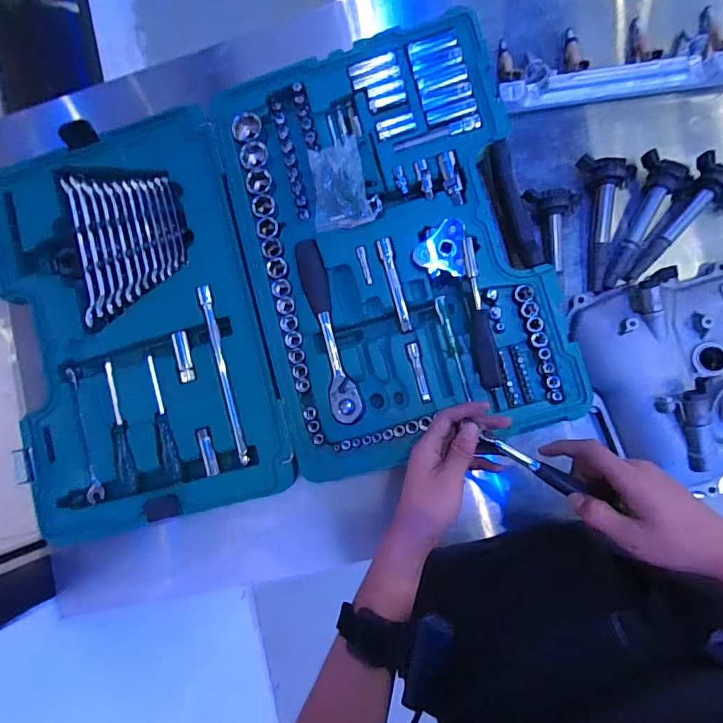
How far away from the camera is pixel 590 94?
61.4cm

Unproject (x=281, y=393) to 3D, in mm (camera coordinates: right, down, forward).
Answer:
(-107, 44, 582)

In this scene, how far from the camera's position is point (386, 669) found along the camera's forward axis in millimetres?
374

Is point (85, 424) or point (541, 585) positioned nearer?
point (541, 585)

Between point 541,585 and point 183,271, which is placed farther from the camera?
point 183,271

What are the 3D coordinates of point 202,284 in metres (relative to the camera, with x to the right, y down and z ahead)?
(-0.224, -0.107, 0.611)

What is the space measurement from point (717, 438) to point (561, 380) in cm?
18.6

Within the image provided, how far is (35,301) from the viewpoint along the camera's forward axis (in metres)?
0.624

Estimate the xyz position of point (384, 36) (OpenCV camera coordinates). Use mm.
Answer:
(28, -432, 613)

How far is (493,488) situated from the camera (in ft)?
1.969

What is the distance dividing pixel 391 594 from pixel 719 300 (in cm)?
52.5

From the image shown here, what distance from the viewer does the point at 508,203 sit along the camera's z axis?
0.601 metres

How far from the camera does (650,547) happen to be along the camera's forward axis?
34.5 cm

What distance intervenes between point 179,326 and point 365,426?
29.6cm

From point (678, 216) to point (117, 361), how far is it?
789mm

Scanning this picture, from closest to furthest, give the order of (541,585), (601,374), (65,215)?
(541,585) → (601,374) → (65,215)

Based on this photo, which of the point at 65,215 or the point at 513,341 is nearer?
the point at 513,341

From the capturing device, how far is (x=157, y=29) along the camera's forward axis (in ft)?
4.965

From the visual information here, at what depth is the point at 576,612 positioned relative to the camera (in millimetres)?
364

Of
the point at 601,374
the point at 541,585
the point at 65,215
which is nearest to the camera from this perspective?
the point at 541,585

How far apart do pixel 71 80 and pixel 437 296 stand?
1.212 m

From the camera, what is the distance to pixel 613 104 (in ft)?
2.032

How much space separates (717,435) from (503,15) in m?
0.619
